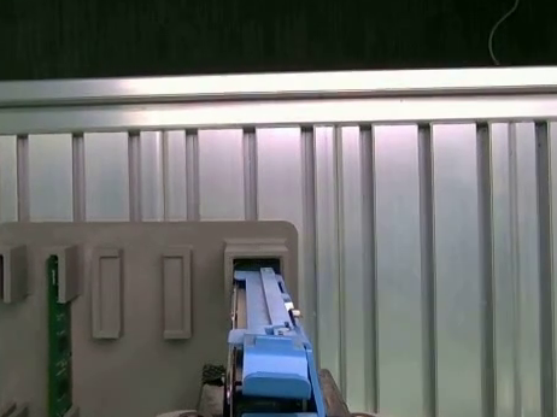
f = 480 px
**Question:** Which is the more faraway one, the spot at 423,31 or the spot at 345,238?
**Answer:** The spot at 423,31

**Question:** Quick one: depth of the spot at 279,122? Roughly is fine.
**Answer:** 13 inches

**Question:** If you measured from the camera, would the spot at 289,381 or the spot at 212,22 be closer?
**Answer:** The spot at 289,381

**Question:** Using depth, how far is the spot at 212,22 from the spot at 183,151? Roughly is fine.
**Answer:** 33 inches

